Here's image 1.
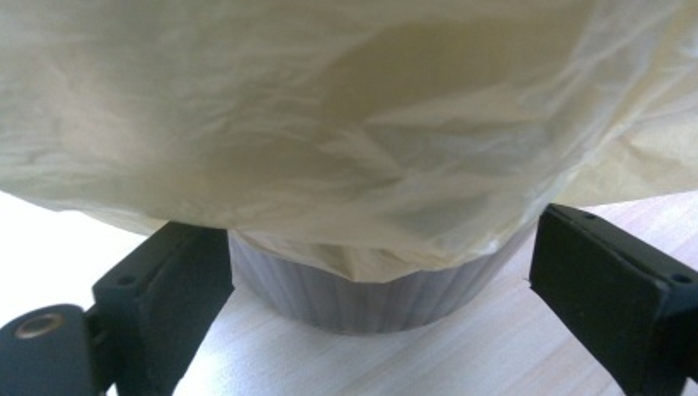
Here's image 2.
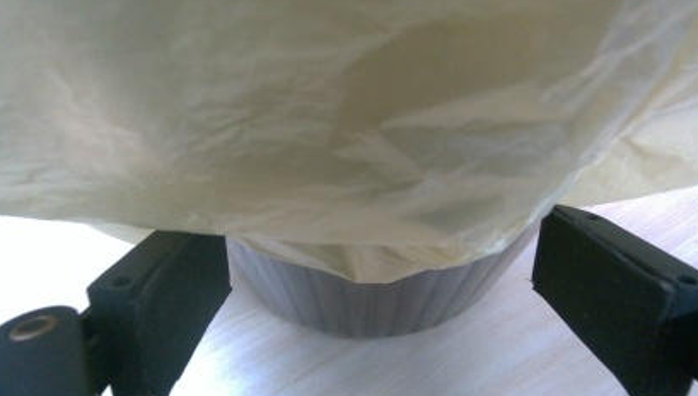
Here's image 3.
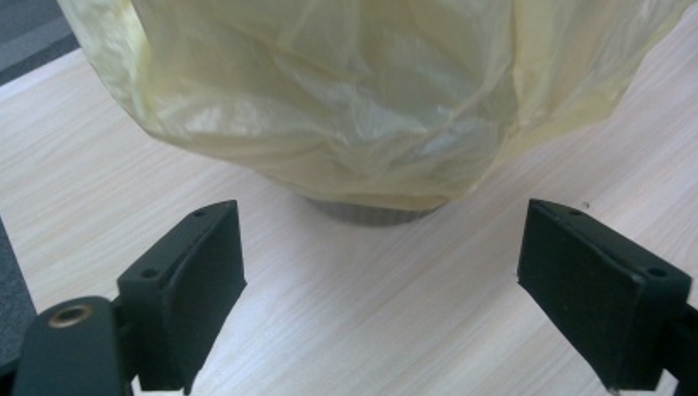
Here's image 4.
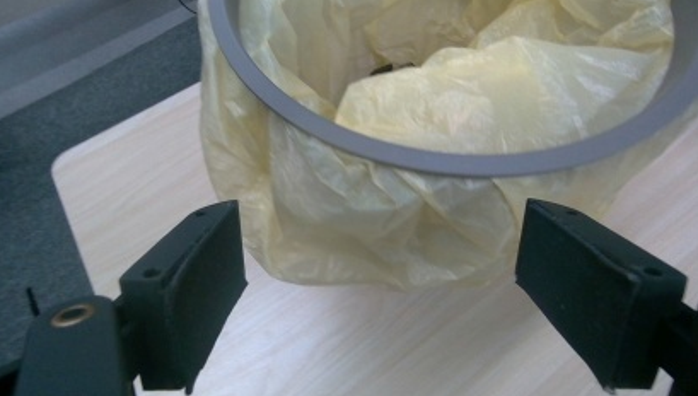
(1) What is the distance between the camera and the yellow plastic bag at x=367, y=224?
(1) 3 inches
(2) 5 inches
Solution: 2
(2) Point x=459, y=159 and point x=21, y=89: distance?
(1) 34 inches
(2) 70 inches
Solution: 2
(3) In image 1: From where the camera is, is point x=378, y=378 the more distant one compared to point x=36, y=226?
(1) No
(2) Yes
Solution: 1
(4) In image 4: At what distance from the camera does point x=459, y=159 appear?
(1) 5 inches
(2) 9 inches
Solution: 1
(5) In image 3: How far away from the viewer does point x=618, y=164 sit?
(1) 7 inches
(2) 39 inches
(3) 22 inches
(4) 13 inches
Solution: 4
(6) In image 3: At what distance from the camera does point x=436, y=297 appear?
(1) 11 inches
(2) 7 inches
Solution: 1
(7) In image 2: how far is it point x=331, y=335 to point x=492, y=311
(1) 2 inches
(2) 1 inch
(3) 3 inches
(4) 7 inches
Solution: 3
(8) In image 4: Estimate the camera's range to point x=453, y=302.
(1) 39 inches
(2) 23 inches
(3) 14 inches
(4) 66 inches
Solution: 3
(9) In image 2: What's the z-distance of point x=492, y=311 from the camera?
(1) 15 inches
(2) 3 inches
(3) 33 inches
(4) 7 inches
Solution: 4
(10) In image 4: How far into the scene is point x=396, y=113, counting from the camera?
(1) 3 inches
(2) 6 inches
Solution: 2
